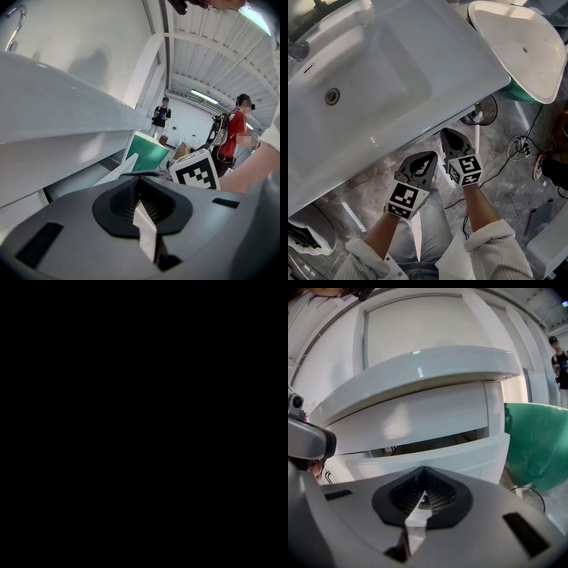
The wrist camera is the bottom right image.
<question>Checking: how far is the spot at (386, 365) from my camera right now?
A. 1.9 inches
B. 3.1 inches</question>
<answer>B</answer>
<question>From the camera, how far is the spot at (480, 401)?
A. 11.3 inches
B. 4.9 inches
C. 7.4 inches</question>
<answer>B</answer>
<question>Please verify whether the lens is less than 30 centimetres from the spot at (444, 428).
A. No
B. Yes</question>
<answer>B</answer>
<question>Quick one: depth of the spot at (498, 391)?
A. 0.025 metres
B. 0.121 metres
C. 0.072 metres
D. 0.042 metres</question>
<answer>B</answer>
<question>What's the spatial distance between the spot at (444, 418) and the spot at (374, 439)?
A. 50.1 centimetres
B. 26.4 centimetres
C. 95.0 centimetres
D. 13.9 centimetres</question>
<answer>D</answer>
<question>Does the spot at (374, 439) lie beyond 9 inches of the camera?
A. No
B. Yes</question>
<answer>A</answer>
